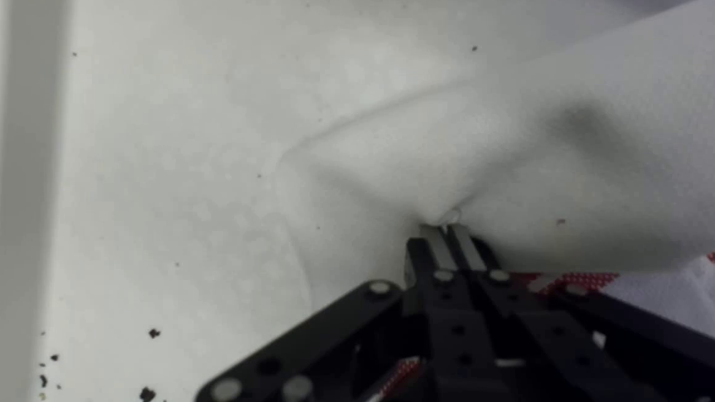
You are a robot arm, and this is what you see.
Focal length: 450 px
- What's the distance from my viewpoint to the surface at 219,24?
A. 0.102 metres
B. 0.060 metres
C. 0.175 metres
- C
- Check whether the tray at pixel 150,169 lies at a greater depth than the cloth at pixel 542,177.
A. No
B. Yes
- B
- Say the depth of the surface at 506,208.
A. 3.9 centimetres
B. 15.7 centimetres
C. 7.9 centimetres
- B
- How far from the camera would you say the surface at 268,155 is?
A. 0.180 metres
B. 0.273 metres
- A
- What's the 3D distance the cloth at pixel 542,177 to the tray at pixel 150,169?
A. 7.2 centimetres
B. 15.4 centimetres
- B
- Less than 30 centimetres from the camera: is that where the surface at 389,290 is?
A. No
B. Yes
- B
